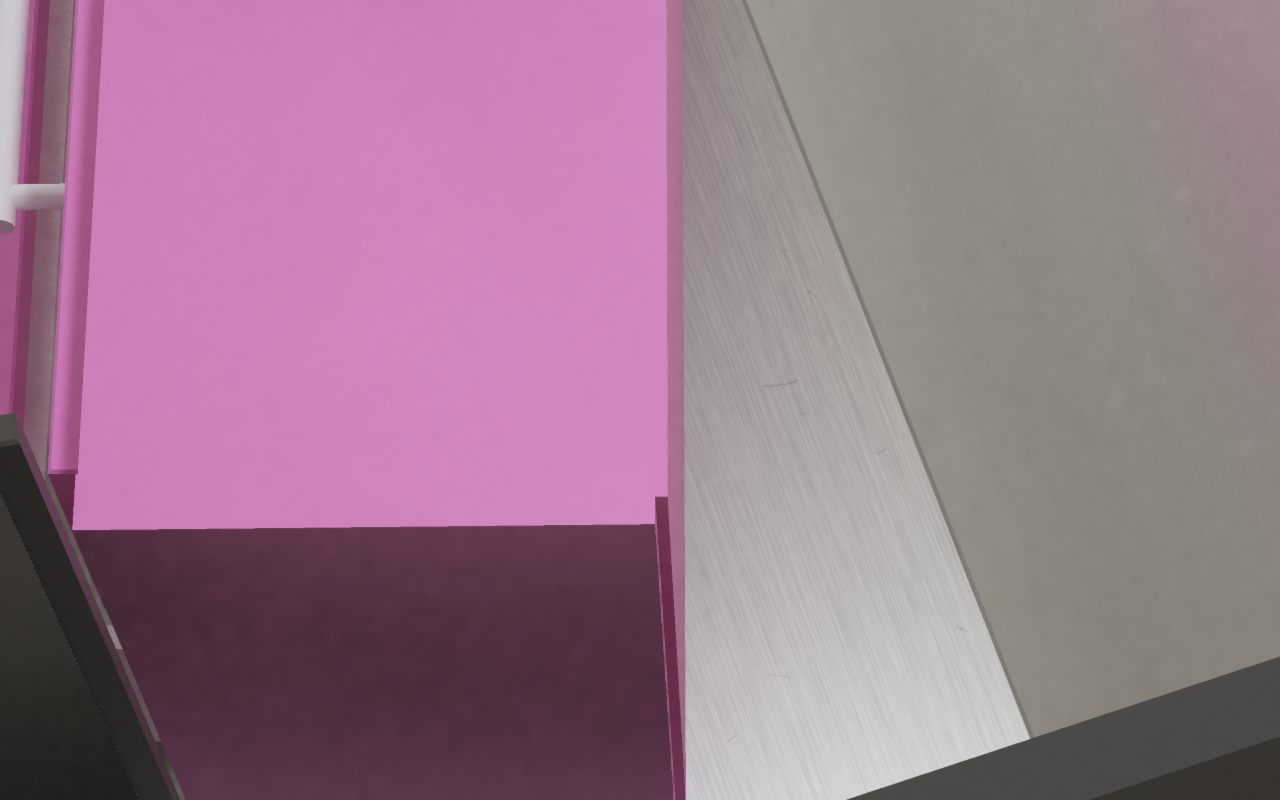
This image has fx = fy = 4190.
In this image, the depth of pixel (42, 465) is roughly 4.4 feet.
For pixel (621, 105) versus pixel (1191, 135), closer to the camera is pixel (621, 105).
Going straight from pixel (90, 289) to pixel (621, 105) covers 0.5 feet.
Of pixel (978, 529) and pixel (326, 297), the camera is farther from pixel (978, 529).
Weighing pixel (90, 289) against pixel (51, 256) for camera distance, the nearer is pixel (90, 289).
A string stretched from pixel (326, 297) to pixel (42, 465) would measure 0.7 feet.
